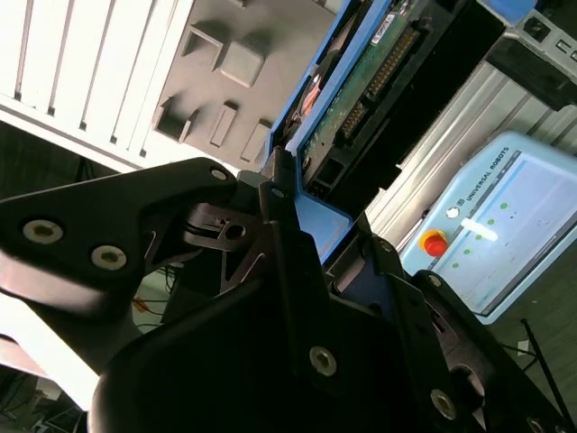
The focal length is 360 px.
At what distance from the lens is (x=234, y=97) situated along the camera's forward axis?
429mm

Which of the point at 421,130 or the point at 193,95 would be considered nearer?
the point at 421,130

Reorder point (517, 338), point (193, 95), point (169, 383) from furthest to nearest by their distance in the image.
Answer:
point (517, 338) → point (193, 95) → point (169, 383)

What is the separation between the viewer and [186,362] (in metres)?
0.060

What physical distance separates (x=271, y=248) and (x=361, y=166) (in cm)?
5.6

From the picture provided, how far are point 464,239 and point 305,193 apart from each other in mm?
453

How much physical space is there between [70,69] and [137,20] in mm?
105

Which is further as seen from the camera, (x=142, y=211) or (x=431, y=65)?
(x=431, y=65)

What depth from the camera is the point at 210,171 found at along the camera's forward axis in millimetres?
108

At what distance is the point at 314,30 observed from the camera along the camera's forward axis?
0.394 meters

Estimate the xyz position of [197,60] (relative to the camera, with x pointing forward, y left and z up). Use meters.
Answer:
(0.409, 0.103, 0.177)

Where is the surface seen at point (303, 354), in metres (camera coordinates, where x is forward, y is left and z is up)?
(0.066, -0.003, -0.026)

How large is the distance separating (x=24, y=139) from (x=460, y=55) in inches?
62.53

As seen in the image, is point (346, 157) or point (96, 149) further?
point (96, 149)

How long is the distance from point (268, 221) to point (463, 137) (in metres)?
0.445

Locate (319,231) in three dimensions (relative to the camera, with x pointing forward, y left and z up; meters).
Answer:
(0.137, -0.012, -0.007)

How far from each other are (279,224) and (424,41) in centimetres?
7.2

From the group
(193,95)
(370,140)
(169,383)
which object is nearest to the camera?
(169,383)

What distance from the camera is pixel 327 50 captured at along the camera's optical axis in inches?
8.12

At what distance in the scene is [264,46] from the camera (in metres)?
0.402

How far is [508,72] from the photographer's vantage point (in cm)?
29.4

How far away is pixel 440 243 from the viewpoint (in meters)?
0.481

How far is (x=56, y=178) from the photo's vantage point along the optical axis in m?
1.383
